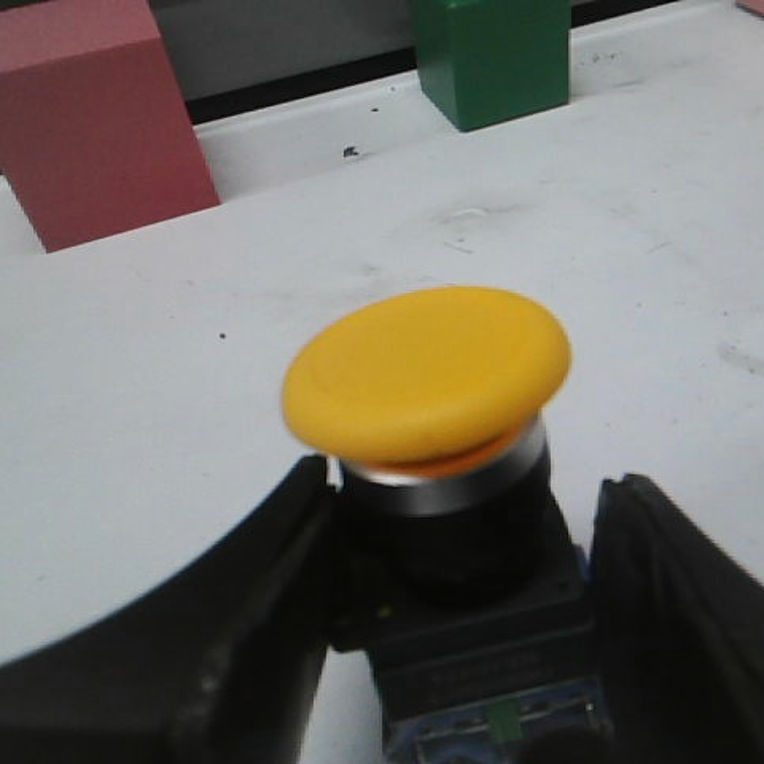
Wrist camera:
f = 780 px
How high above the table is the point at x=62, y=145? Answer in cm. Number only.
3.4
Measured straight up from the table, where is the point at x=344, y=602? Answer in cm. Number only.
4.2
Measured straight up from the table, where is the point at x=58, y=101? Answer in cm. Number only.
4.7
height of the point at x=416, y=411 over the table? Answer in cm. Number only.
7.2
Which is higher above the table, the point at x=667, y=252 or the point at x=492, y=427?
point at x=492, y=427
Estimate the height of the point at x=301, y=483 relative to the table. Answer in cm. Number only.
5.5
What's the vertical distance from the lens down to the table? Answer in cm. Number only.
14.2
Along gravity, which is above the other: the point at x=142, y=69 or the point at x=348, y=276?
point at x=142, y=69
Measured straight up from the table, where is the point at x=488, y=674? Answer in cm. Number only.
3.3
